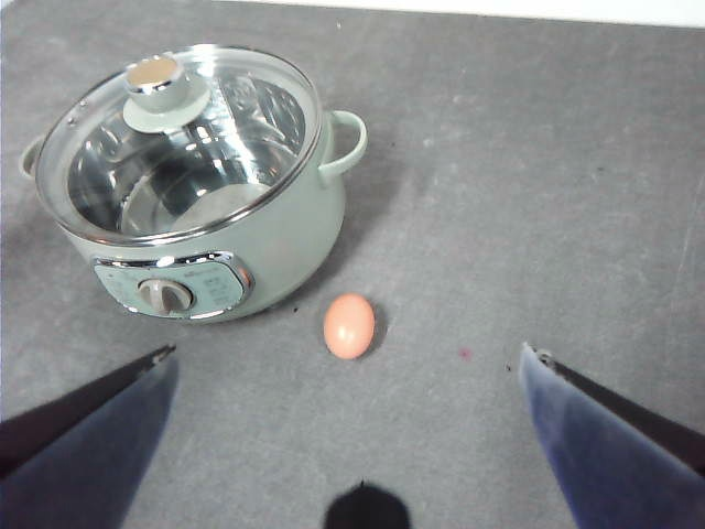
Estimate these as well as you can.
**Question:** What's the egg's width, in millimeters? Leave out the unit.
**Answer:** 41

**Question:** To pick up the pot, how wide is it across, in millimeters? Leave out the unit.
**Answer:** 226

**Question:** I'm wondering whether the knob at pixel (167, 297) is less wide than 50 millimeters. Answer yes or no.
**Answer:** yes

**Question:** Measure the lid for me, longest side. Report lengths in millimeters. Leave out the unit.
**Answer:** 237

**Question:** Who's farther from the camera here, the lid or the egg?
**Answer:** lid

